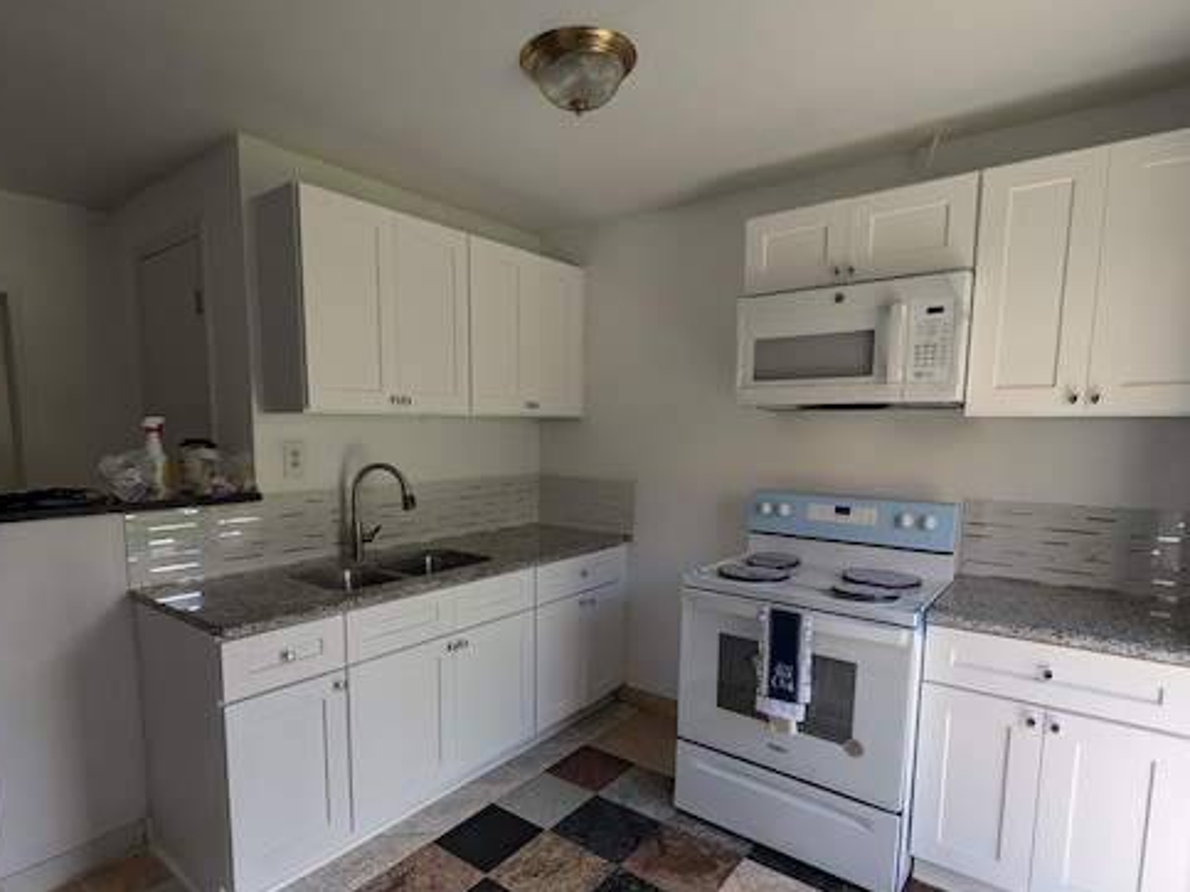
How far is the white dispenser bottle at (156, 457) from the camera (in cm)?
218.5
